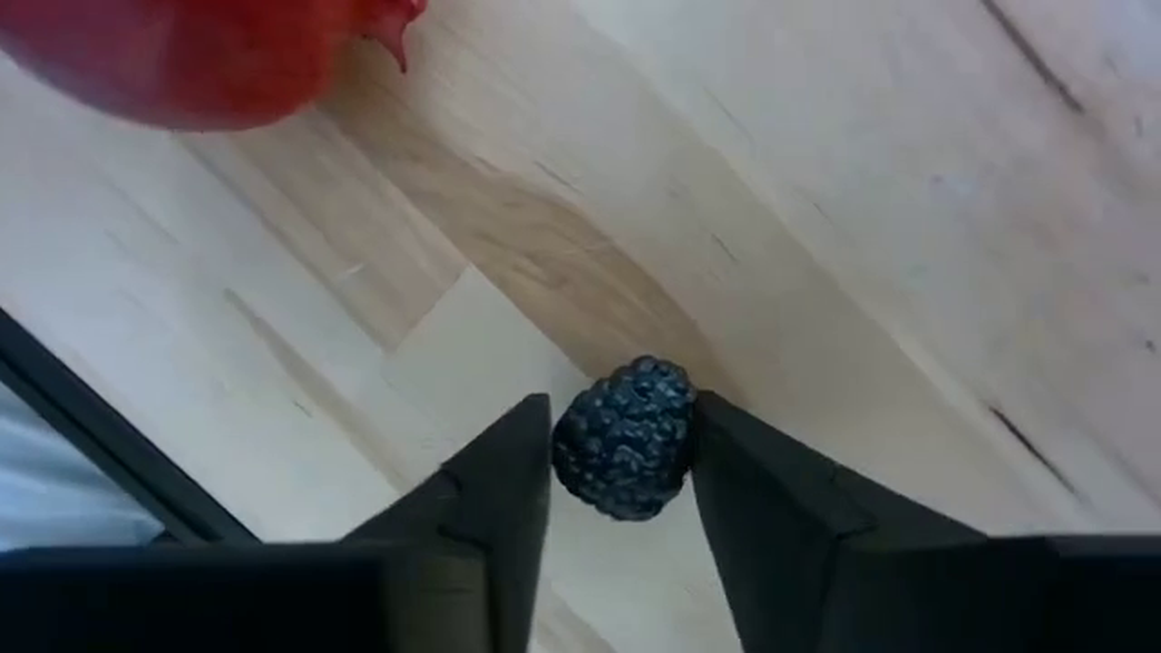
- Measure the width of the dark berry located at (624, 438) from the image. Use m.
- 0.022 metres
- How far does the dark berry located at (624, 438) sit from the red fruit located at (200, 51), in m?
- 0.076 metres
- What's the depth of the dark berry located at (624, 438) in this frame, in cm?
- 9.6 centimetres
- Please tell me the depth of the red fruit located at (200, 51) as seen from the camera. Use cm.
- 6.6 centimetres
